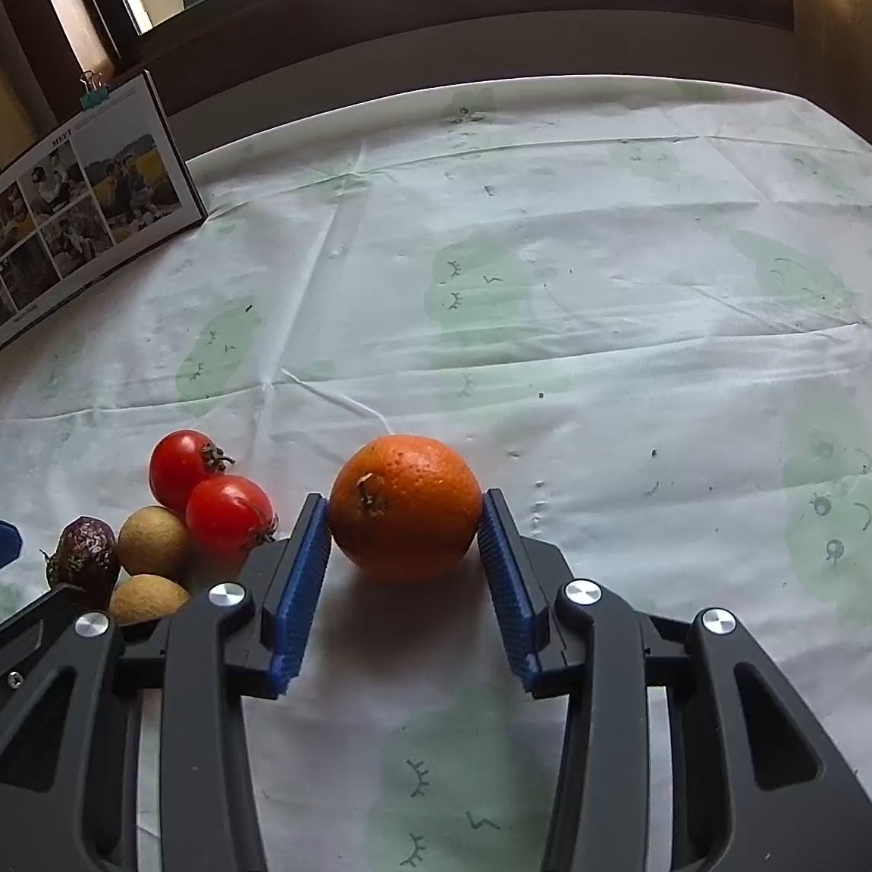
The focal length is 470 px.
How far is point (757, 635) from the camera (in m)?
0.082
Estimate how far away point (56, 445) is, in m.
0.206
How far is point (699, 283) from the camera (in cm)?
16.3
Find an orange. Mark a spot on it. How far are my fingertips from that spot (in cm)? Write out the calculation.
Where the fingertips would meet: pixel (406, 516), depth ≈ 12.9 cm
Orange: pixel (399, 478), depth ≈ 10.7 cm
Forward = object depth - fingertip depth = 10.7 - 12.9 = -2.2 cm
Right of the fingertips ≈ -0.2 cm
Down from the fingertips ≈ -1.5 cm
Total distance = √(forward² + right² + down²) = √((-2.2)² + (-0.2)² + (-1.5)²) = 2.7 cm
